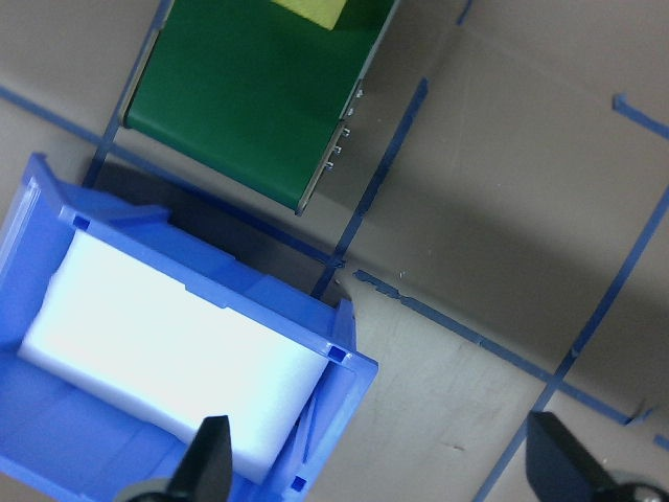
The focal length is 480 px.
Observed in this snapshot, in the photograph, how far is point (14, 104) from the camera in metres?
0.450

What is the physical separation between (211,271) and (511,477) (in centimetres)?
35.6

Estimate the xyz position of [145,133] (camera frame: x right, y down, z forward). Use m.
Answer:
(-0.152, -0.093, 0.381)

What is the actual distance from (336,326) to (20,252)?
0.274 meters

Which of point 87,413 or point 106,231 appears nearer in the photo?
point 106,231

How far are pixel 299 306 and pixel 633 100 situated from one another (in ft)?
1.122

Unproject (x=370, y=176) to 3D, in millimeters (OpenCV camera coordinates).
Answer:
(30, -69, 443)

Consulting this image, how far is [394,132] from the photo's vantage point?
43.7cm

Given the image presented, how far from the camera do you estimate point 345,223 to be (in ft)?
1.477

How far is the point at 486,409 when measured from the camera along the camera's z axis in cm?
46.8

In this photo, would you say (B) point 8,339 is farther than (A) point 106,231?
Yes

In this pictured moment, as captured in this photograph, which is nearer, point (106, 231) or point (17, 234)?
point (106, 231)

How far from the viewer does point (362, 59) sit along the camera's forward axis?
0.358 metres

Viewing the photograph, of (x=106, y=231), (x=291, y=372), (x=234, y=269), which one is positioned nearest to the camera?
(x=106, y=231)

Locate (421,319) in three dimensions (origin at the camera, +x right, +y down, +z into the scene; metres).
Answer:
(0.079, 0.065, 0.459)

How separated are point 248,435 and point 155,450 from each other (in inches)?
3.18

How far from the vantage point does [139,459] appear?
40.6 cm

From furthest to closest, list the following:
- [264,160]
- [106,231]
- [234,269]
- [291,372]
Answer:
[291,372]
[234,269]
[264,160]
[106,231]

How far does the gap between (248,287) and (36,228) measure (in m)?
0.194

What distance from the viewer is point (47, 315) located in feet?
1.459

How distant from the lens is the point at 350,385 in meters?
0.332

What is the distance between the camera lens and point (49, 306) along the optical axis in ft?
1.456

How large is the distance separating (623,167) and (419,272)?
20.3 cm
